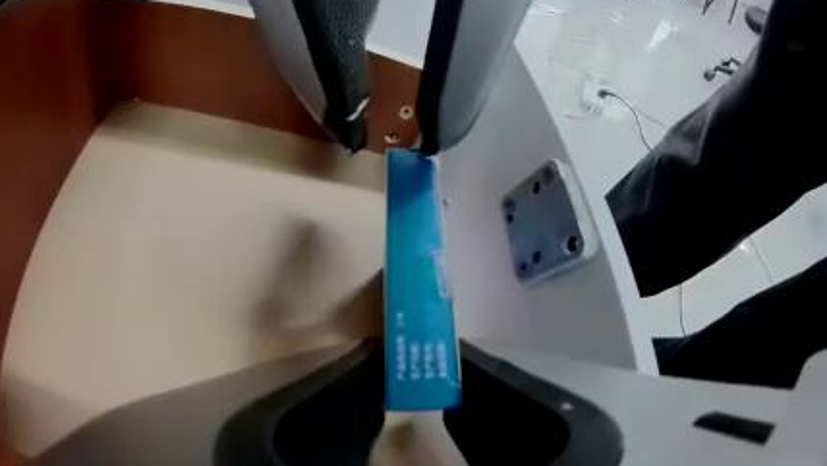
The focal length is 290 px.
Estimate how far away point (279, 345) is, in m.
0.134
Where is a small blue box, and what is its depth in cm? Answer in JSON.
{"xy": [422, 341], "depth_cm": 8.1}
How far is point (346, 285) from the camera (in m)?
0.164
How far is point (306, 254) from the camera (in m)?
0.163
